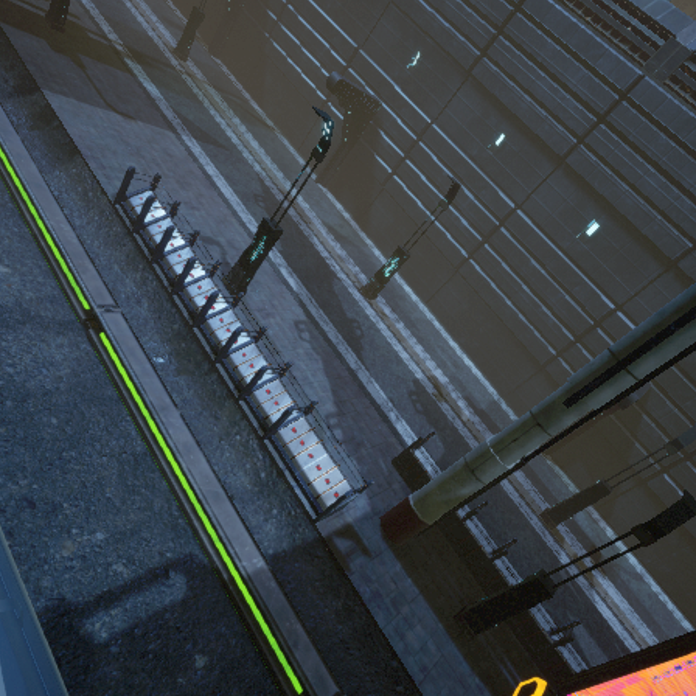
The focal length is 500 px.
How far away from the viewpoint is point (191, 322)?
13.0 meters

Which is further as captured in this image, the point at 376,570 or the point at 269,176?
the point at 269,176

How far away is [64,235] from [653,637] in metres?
22.4

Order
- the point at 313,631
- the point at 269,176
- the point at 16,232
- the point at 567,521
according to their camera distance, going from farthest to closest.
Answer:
1. the point at 269,176
2. the point at 567,521
3. the point at 16,232
4. the point at 313,631

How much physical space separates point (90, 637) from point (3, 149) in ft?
42.9

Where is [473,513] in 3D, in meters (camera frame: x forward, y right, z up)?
(12.93, 3.29, -4.42)

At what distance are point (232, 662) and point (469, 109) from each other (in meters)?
23.5

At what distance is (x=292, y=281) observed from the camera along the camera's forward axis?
1821 cm

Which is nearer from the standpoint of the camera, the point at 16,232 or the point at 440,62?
the point at 16,232

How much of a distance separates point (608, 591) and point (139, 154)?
22.3 metres

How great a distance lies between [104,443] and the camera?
10.3 meters

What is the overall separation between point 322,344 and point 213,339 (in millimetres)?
4488

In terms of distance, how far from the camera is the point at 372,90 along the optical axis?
26.5 meters

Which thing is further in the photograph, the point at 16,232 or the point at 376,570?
the point at 16,232

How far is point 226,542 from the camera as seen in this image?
9.56 metres

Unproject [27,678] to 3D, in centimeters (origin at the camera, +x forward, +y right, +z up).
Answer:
(350, -247, -254)

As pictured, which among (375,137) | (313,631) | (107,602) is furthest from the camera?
(375,137)

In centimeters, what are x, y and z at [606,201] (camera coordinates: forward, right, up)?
(2053, 1008, 562)

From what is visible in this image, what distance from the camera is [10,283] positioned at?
11669mm

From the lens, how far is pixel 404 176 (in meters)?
25.5

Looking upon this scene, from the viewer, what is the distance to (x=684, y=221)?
19.1 meters

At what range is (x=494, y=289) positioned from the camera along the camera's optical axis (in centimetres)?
2312

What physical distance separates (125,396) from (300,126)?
2269cm
